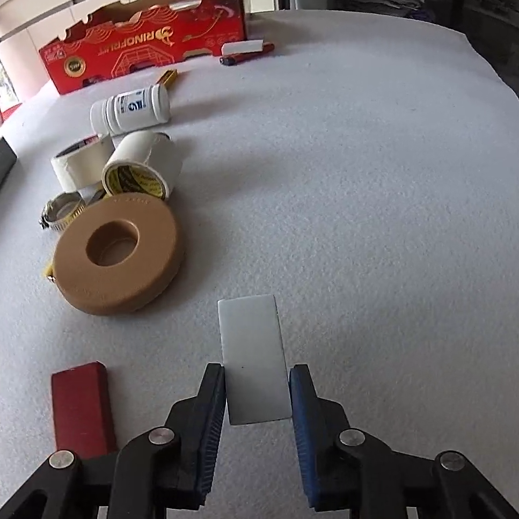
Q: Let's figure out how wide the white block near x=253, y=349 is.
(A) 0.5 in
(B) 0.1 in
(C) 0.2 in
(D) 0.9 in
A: (D) 0.9 in
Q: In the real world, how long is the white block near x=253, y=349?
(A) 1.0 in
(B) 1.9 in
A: (B) 1.9 in
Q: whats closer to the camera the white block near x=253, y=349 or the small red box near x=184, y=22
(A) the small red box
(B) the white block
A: (B) the white block
